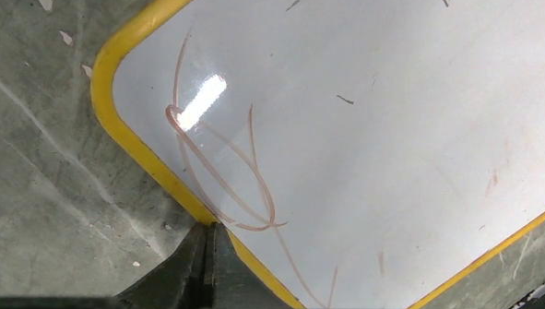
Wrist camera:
Question: At which pixel can you see the thin looping scribble, and how far away, in mm?
Answer: <223, 166>, 140 millimeters

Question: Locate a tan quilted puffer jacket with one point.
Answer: No tan quilted puffer jacket in this image.

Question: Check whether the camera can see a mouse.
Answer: No.

